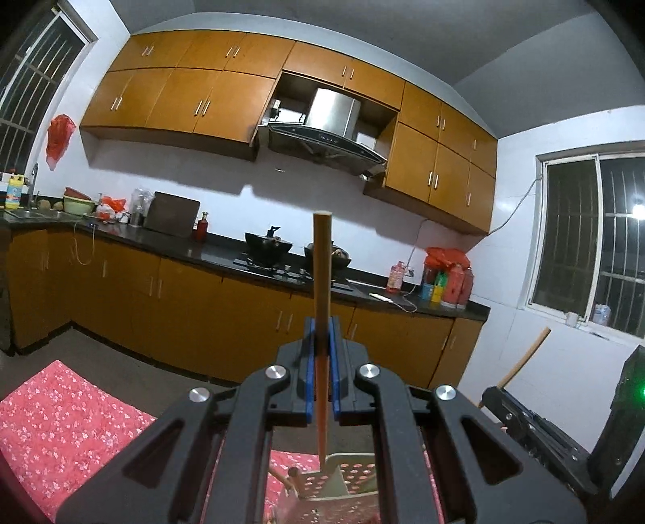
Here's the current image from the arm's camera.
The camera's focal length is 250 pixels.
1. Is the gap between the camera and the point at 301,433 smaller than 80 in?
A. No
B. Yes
B
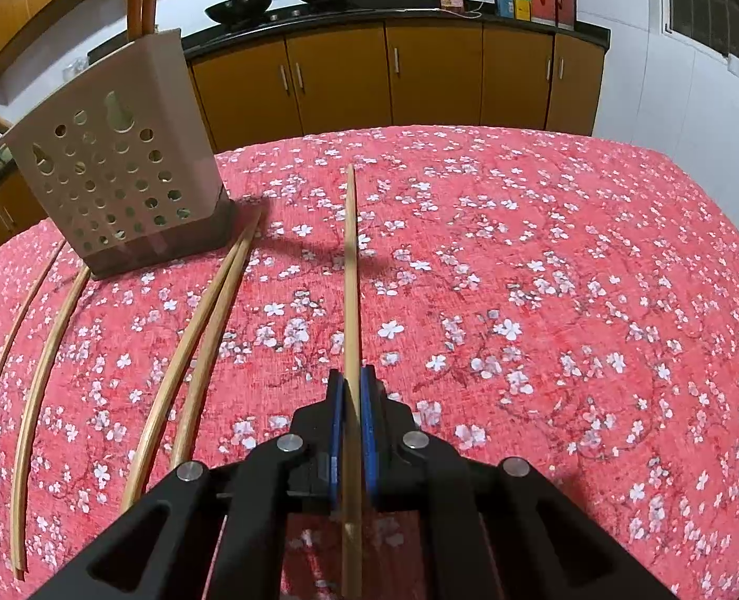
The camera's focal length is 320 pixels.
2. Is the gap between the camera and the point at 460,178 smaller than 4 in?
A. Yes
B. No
B
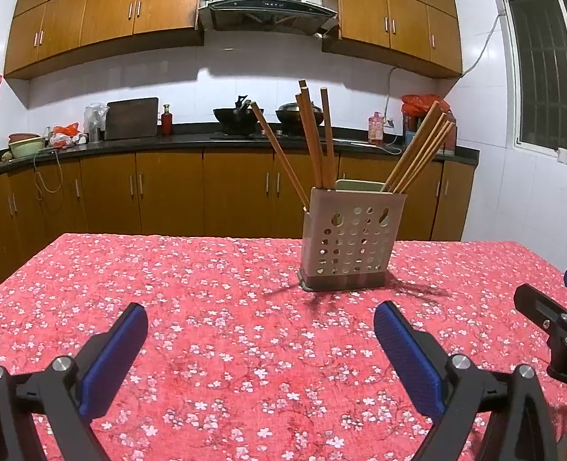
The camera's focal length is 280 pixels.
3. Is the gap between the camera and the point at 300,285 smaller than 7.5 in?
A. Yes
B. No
B
